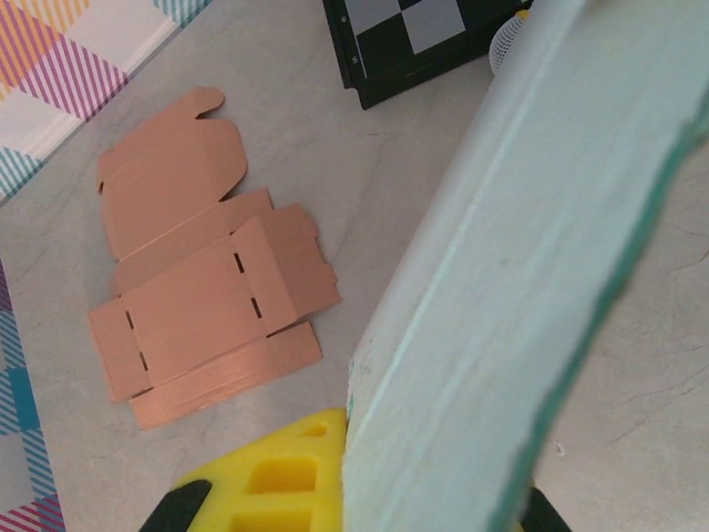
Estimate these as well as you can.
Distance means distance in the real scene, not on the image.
| the spot at pixel (65, 36) distance from the spot at pixel (468, 98) | 41.9 cm. |
| the spot at pixel (468, 98) depth estimate | 34.8 cm. |
| closest to lens, the spot at pixel (301, 246) or the spot at pixel (18, 387) | The spot at pixel (301, 246). |
| the spot at pixel (593, 397) depth from viewpoint | 29.3 cm. |
| measured distance the spot at pixel (301, 246) to the spot at pixel (593, 397) | 24.9 cm. |
